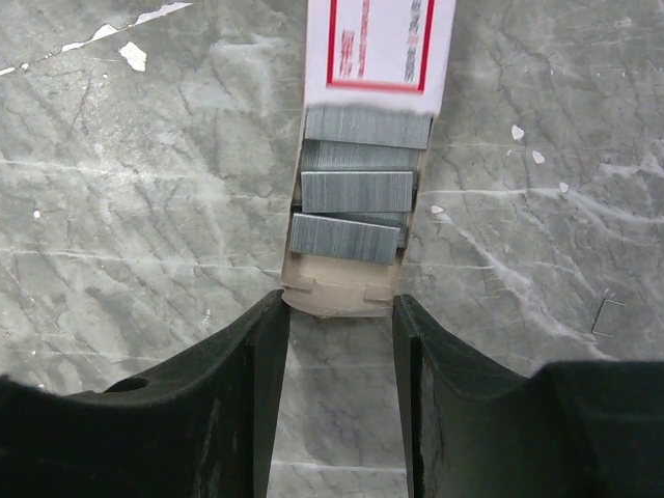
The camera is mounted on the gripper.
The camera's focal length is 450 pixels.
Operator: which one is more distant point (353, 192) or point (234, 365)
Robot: point (353, 192)
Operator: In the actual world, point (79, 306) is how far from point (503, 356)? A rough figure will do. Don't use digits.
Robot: one hundred forty-eight millimetres
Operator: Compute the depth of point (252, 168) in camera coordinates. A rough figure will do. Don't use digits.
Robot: one hundred forty-six millimetres
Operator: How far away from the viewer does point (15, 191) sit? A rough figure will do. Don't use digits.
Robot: one hundred fifty millimetres
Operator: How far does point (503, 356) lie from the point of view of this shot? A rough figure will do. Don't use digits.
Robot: one hundred fifty-six millimetres
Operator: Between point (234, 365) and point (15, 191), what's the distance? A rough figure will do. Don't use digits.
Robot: one hundred eleven millimetres
